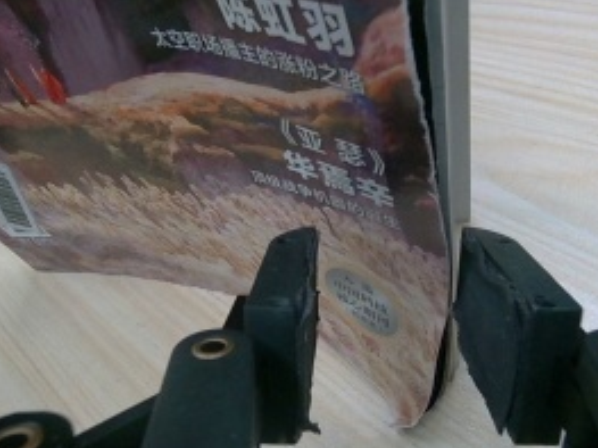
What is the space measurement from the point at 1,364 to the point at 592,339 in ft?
0.68

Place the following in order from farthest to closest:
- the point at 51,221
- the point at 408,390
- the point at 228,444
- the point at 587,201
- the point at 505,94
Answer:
the point at 505,94 > the point at 51,221 > the point at 587,201 > the point at 408,390 > the point at 228,444

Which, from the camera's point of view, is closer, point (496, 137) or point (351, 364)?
point (351, 364)

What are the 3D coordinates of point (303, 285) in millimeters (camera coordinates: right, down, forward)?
(1, 10, 77)

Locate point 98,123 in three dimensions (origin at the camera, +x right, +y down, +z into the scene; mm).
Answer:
(-54, -27, 139)

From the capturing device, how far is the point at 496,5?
267mm

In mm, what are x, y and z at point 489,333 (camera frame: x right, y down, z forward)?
(32, 18, 80)

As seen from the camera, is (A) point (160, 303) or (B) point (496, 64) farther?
(B) point (496, 64)

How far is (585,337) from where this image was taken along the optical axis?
0.07m

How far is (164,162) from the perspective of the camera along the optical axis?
0.460 ft

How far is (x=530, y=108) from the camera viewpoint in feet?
0.69

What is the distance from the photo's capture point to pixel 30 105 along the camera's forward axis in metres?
0.14

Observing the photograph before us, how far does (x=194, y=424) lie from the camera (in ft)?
0.18

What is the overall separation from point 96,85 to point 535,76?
18.9 centimetres

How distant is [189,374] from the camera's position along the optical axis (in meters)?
0.06

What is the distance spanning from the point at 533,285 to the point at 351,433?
9.2 centimetres

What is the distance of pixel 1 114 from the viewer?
15.4cm

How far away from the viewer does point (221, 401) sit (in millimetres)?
57

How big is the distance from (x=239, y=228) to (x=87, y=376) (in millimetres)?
90

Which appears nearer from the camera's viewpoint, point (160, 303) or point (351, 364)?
point (351, 364)

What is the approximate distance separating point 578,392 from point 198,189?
108 mm

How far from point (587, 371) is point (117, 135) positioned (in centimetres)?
12.5

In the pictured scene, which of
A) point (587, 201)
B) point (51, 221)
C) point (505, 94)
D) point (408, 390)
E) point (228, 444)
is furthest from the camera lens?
point (505, 94)
